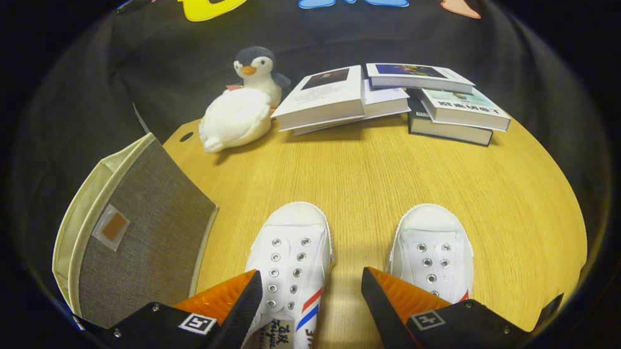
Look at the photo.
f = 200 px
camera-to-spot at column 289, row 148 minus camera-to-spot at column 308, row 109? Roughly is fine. 6cm
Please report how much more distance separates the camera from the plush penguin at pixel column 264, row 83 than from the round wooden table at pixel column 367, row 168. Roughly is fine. 15cm
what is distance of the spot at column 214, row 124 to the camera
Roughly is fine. 38cm
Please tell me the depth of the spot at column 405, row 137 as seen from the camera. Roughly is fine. 34cm
